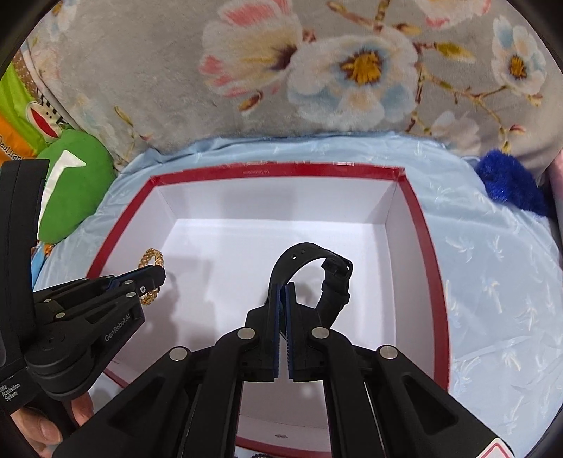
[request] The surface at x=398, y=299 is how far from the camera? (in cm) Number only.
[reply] 19.1
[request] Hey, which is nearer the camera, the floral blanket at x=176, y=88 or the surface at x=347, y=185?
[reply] surface at x=347, y=185
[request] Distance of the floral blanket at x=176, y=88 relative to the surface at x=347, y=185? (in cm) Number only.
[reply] 34.3
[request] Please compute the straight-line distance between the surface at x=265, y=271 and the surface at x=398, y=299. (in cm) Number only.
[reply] 14.9
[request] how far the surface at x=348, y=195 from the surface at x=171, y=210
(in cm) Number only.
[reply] 25.8
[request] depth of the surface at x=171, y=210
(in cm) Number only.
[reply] 30.8
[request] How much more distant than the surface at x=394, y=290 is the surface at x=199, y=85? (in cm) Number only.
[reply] 8.6
